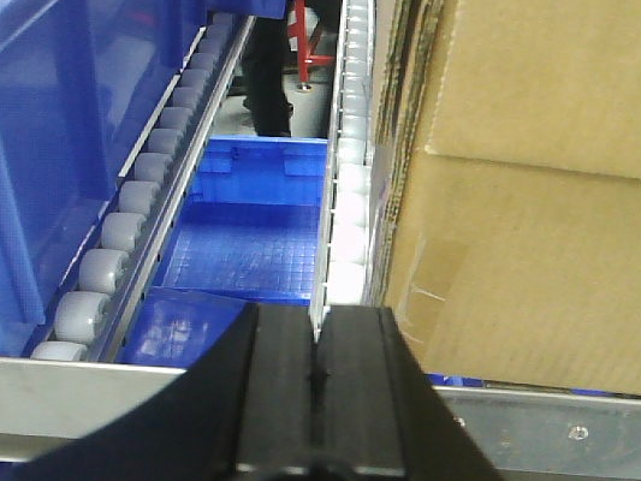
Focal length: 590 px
the point at (x=75, y=468) range from camera	6.2 centimeters
depth to the broad black housing at (x=113, y=462)	6.4 centimeters
the point at (x=385, y=387) distance to camera	8.7 centimeters
estimated 3D distance, the broad black housing at (x=113, y=462) to the point at (x=75, y=468)	0.4 centimeters
the point at (x=575, y=382) range from camera	28.2 centimeters
